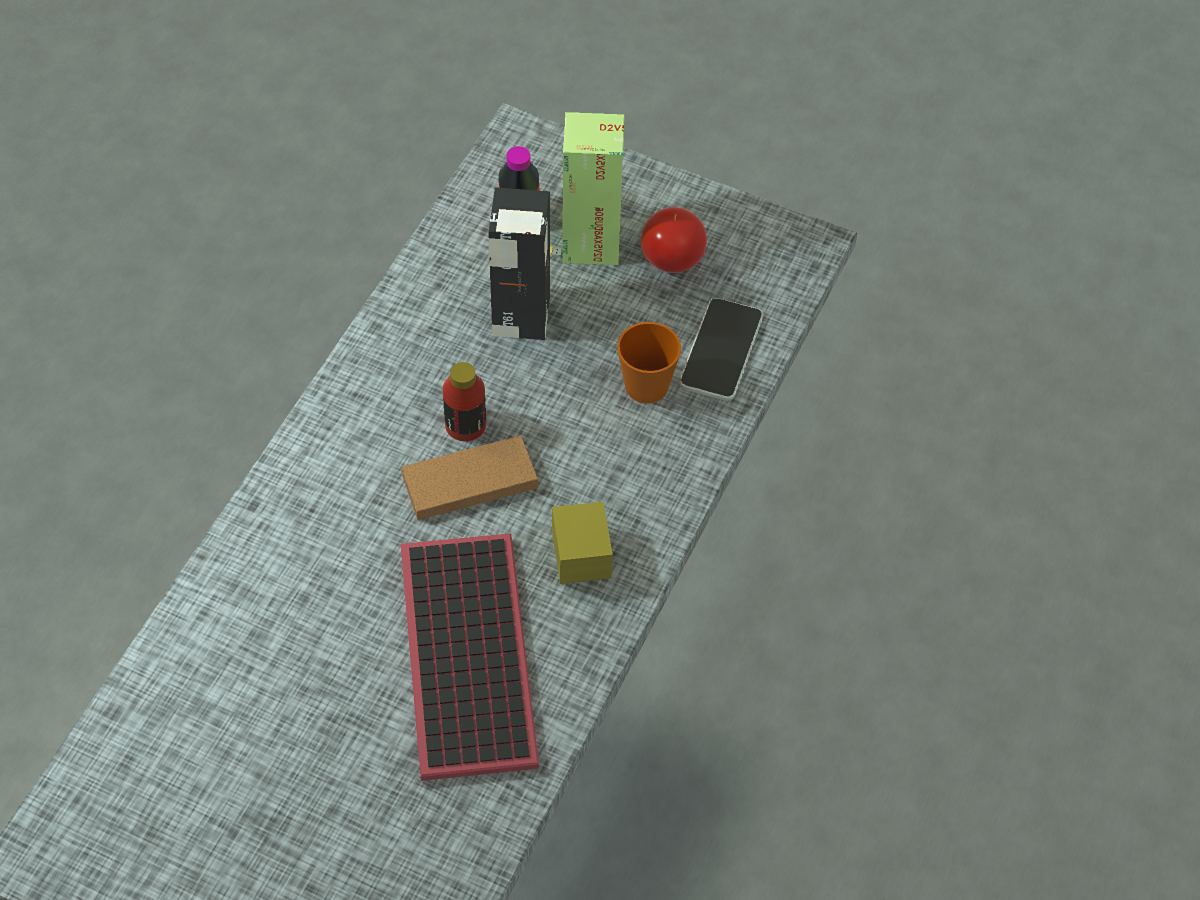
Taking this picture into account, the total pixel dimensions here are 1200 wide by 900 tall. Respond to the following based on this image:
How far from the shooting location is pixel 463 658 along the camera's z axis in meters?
2.433

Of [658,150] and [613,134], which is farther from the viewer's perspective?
[658,150]

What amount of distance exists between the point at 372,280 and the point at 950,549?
3.634 ft

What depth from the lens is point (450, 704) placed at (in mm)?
2400

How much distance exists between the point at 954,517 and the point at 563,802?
0.816m

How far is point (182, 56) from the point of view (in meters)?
4.077

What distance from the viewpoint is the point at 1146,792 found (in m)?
3.254

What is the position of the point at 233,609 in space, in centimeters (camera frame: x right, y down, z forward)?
(-42.2, 18.4, 248.2)

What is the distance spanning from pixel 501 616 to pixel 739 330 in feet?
1.677

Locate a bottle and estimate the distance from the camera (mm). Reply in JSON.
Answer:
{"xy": [464, 403], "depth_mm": 2558}

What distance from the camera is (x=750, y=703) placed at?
332.6 centimetres

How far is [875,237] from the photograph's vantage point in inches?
151.92

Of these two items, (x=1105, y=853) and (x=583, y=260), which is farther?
(x=1105, y=853)

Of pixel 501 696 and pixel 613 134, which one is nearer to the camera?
pixel 501 696

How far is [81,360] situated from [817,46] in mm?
1508

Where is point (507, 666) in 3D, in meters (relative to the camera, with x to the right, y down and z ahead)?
(-0.104, 0.244, 2.430)

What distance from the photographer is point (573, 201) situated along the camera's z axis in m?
2.680

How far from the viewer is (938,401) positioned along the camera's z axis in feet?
11.999
